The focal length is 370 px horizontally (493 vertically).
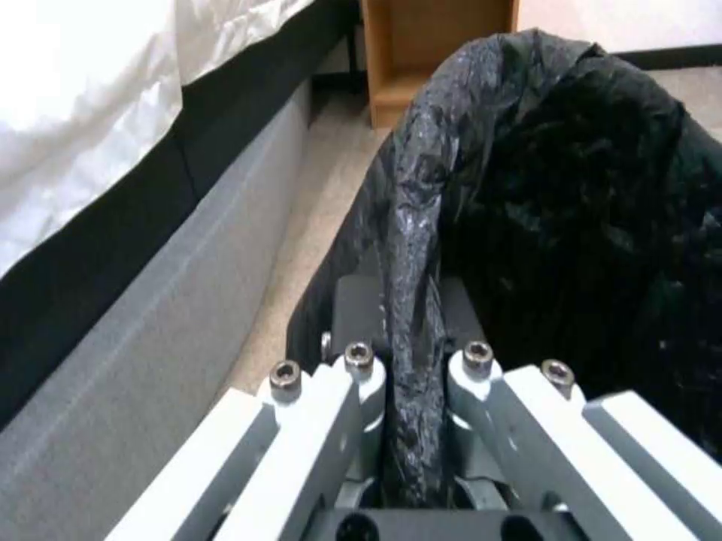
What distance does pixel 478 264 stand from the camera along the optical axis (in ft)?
0.615

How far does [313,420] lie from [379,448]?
29 mm

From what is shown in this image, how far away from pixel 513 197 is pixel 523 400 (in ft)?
0.367

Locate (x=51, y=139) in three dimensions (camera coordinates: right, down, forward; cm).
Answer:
(-23.1, -7.3, 27.0)

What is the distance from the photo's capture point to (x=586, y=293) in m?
0.197

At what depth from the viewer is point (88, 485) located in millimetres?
345

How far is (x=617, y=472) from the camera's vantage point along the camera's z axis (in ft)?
0.203

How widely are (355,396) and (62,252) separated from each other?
36.5 centimetres

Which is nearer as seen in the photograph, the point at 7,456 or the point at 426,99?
the point at 426,99

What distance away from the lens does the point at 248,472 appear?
7.7 cm

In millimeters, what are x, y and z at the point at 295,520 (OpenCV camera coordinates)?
(-11, 33, 63)

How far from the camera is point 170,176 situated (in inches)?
18.25

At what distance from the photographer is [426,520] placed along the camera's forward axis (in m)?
0.061

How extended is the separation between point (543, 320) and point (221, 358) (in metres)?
0.454

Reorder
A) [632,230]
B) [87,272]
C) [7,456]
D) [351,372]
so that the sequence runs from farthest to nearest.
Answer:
[87,272], [7,456], [632,230], [351,372]

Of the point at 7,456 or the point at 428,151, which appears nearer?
the point at 428,151

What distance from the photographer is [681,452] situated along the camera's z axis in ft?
0.220

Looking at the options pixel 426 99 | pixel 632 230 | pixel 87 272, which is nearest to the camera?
pixel 426 99

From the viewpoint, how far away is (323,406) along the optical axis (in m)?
0.079

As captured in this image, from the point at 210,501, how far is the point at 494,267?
159 mm

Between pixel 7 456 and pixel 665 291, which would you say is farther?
pixel 7 456

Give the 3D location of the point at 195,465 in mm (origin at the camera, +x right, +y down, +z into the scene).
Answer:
(-31, 28, 69)

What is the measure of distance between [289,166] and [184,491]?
0.780 m
